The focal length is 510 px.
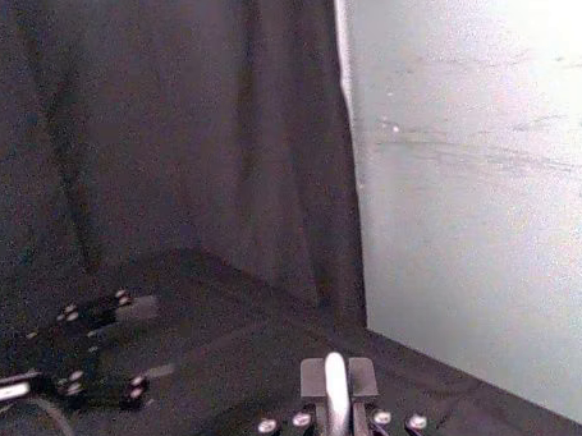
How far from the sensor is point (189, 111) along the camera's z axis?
85.4 centimetres

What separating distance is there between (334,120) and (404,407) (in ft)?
1.809

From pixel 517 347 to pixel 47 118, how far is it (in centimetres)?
81.0

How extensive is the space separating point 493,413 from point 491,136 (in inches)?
16.70

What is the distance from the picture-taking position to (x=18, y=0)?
68.8 cm

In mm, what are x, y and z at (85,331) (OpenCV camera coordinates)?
(-163, 90, 409)

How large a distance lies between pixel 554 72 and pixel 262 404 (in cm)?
54.1

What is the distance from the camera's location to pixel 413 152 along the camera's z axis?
33.14 inches

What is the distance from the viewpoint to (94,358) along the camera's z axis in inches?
15.28

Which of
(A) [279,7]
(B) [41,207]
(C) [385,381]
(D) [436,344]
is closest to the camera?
(C) [385,381]

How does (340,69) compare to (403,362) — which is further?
(340,69)

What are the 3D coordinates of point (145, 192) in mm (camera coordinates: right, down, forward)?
(-250, -45, 868)

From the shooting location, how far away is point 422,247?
88.6cm

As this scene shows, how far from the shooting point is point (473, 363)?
0.876 metres

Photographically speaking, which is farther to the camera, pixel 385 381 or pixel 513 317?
pixel 513 317

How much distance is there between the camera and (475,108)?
2.412 ft

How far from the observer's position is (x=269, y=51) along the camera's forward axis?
0.860 metres

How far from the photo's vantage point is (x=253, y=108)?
88.5 cm

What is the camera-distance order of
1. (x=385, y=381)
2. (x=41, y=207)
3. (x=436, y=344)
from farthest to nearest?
1. (x=436, y=344)
2. (x=41, y=207)
3. (x=385, y=381)

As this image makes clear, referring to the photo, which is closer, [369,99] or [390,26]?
[390,26]

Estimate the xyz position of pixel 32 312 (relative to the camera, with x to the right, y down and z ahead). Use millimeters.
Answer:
(-374, 136, 744)

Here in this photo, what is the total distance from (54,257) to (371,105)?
1.929 ft

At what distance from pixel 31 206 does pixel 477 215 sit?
690 mm
